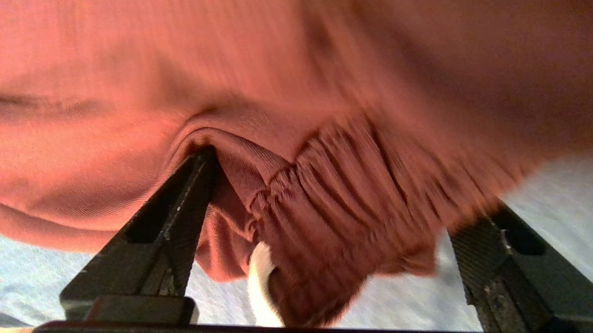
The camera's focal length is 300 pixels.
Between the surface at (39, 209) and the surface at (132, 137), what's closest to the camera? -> The surface at (132, 137) is nearer the lens.
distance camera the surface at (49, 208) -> 14.9 cm, roughly.
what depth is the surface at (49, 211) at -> 14.9 cm.
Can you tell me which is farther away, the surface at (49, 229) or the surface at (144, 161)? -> It would be the surface at (49, 229).
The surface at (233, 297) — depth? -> The camera is 17.5 cm from the surface at (233, 297).
